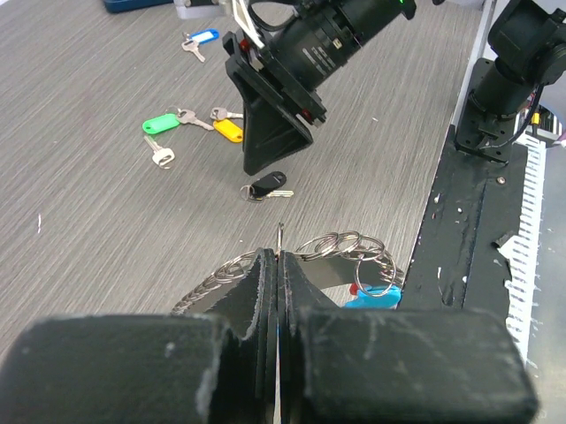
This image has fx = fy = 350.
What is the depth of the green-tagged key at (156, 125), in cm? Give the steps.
True size ≈ 4.2 cm
Endpoints: (143, 130), (176, 119)
Size in the image = √((176 − 143)² + (130 − 119)²) = 35 px
Distance from the camera = focal length × true size ÷ size in the image = 350 × 4.2 ÷ 35 = 42.0 cm
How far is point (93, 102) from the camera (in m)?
0.450
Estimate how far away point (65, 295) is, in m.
0.328
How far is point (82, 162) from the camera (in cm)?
40.3
